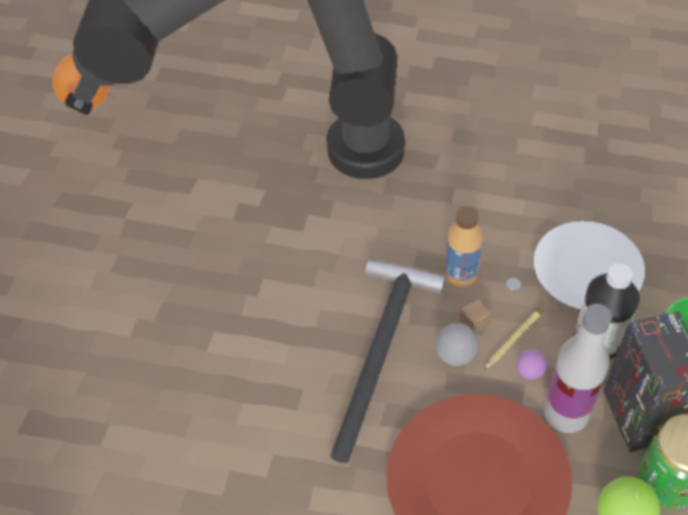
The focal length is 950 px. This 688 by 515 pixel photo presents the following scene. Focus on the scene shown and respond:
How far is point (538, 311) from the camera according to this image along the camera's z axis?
4.252 feet

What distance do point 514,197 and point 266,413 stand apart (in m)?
0.50

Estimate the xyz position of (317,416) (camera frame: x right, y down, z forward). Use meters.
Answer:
(-0.034, 0.204, 1.225)

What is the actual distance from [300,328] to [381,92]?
0.34 m

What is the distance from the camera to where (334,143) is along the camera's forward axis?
146.3cm

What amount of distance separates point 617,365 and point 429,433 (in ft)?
0.83

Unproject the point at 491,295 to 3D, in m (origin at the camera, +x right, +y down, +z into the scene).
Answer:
(0.207, 0.053, 1.326)

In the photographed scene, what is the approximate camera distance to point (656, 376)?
1046 millimetres

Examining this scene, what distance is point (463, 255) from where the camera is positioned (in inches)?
50.33

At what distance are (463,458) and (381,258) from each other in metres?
0.33

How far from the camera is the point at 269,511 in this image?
1152 millimetres

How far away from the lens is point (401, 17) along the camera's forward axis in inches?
66.45

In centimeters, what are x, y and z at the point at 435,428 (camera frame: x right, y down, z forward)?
(11.6, 21.8, 119.4)

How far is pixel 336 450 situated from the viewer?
3.834 feet

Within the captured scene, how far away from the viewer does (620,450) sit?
3.852 feet

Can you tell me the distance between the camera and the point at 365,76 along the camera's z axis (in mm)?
1315
